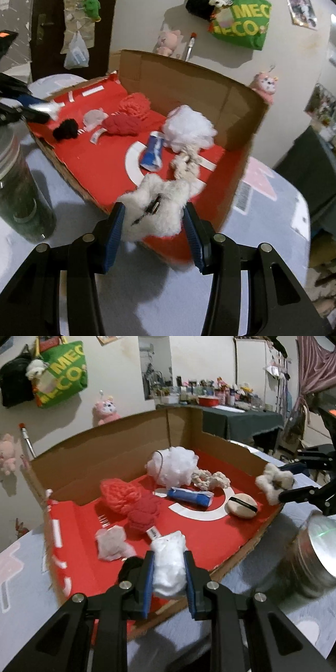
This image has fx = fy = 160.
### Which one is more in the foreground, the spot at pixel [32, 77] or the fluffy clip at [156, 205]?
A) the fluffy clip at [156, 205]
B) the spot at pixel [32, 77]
A

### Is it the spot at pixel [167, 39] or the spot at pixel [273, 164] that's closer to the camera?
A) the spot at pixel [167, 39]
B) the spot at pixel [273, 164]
A

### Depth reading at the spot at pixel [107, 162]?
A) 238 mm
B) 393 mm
A

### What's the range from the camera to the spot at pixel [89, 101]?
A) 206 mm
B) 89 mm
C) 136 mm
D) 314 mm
D

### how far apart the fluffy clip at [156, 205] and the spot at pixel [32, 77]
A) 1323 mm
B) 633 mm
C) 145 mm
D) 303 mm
A

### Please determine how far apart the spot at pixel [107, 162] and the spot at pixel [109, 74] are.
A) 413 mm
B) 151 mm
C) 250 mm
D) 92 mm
C

